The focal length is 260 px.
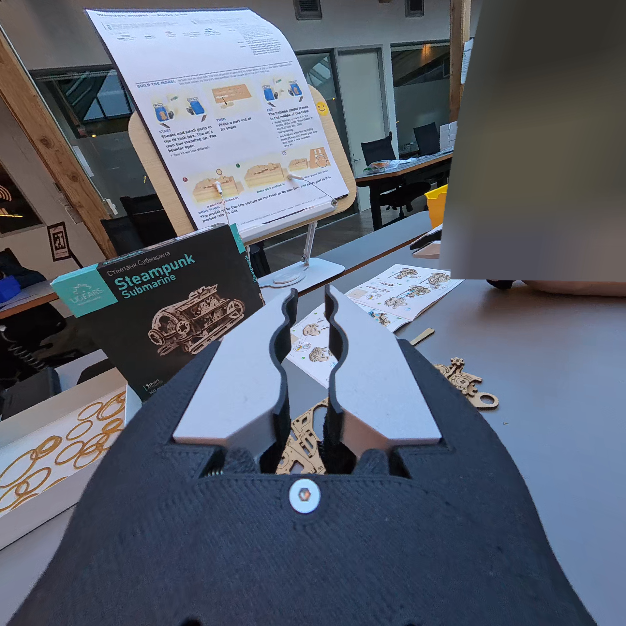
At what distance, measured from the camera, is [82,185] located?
2.015m

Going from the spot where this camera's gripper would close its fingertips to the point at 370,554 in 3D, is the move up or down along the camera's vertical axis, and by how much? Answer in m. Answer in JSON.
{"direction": "down", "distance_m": 0.054}

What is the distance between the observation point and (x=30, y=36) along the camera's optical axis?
248.4 centimetres

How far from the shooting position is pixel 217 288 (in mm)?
346

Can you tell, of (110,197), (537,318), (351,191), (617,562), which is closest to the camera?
(617,562)

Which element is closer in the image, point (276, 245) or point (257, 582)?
point (257, 582)

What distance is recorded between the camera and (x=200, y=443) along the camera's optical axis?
0.209 ft

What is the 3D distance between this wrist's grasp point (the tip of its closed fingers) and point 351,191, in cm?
43.0

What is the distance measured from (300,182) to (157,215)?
2.905 feet

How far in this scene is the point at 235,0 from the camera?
10.476ft

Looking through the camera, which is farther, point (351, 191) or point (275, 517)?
point (351, 191)

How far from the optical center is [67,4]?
2.536 metres

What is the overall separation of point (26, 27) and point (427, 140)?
14.396ft

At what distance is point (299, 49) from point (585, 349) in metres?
5.088

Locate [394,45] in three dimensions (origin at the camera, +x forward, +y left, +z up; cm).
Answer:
(442.7, -138.2, 450.9)

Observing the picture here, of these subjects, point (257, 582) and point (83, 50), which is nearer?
point (257, 582)

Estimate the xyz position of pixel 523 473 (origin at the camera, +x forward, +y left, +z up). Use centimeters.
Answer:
(17.6, -14.1, -10.8)

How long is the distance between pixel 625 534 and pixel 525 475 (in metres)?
0.045

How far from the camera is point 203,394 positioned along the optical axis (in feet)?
0.247

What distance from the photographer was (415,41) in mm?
4566

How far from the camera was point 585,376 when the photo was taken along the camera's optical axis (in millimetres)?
225

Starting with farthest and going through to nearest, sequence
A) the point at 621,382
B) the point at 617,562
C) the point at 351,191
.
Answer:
the point at 351,191, the point at 621,382, the point at 617,562

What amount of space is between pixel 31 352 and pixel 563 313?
2129 millimetres

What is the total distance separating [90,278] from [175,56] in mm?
383

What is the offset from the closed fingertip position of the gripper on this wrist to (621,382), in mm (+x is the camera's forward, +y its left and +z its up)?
(60, -250, -71)

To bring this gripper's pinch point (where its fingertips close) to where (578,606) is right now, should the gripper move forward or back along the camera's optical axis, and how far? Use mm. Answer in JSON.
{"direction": "back", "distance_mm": 112}

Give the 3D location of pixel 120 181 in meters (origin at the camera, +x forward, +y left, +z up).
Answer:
(3.385, 2.477, 1.696)
